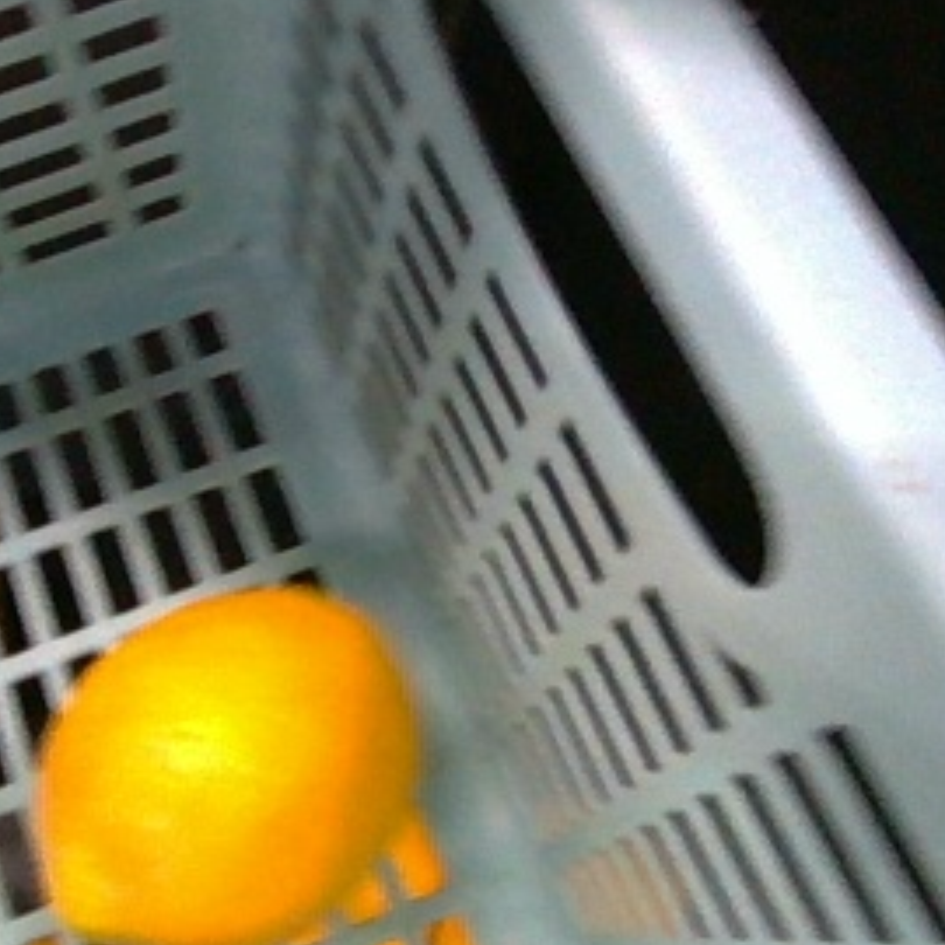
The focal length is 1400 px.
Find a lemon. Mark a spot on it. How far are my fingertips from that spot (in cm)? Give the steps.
Where the fingertips would meet: pixel (422, 652), depth ≈ 10.0 cm
Lemon: pixel (229, 768), depth ≈ 26.1 cm
Ahead = object depth - fingertip depth = 26.1 - 10.0 = 16.1 cm
Right of the fingertips ≈ -2.4 cm
Down from the fingertips ≈ 5.8 cm
Total distance = √(ahead² + right² + down²) = √(16.1² + (-2.4)² + 5.8²) = 17.3 cm
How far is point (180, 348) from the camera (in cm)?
35.1
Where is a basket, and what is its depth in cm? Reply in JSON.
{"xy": [96, 162], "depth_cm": 31.4}
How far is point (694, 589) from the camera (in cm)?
18.9
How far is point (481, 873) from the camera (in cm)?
30.4
